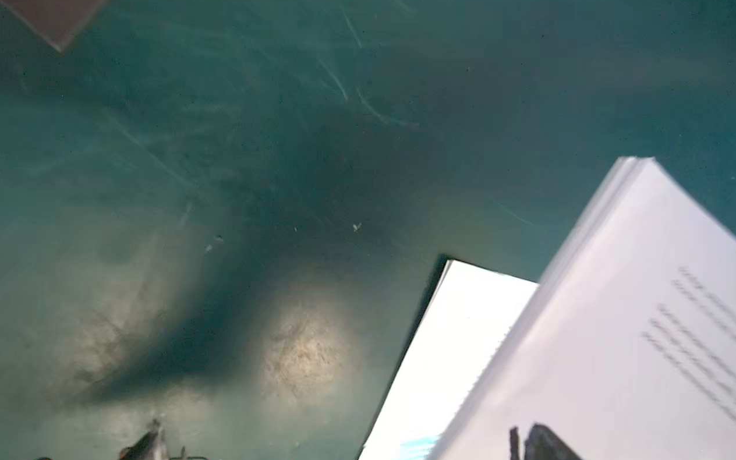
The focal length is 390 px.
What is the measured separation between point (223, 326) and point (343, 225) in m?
0.076

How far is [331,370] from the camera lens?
0.236m

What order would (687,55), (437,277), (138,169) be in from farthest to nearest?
(687,55) > (437,277) > (138,169)

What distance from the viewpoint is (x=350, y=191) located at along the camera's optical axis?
0.200 meters

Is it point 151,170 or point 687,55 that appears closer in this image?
point 151,170

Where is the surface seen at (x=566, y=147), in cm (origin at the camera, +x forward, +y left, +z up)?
(28.2, -13.9, 5.4)

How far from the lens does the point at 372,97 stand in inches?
7.40

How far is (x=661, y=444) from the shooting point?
141 mm

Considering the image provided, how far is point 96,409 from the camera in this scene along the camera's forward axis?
0.169 metres

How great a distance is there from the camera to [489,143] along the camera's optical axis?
24.1 cm

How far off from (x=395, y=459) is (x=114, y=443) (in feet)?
0.640

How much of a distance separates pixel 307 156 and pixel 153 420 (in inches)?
5.49

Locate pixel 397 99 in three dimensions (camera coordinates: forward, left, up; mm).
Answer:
(196, -15, 61)

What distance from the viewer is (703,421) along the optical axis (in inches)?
5.65

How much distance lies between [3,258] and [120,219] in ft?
0.127

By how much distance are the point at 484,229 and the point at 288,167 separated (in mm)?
146

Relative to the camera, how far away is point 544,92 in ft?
0.823

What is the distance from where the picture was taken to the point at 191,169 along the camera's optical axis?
15.6 cm

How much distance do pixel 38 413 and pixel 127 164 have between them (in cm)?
10.5

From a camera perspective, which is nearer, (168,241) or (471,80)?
(168,241)

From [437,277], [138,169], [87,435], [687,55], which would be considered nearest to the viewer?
[138,169]

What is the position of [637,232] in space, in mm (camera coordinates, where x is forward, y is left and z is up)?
(149, -98, -1)

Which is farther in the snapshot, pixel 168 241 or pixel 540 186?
pixel 540 186
